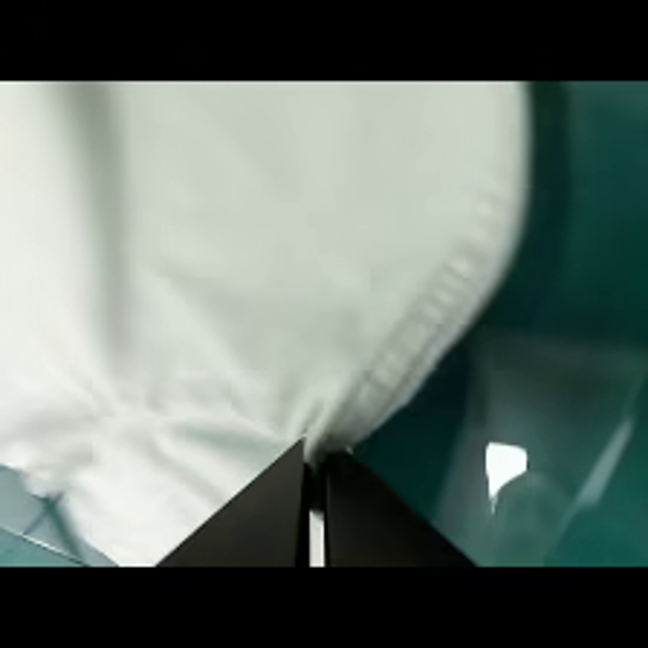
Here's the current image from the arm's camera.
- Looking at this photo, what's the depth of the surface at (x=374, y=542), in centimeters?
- Roughly 11.0 cm from the viewpoint.
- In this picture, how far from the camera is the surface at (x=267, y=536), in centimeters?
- About 11.3 cm from the camera.
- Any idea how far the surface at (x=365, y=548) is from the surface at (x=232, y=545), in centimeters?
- 2.2 cm
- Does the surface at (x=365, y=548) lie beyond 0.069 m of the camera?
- yes
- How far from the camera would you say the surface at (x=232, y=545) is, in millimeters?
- Somewhere near 110 mm.
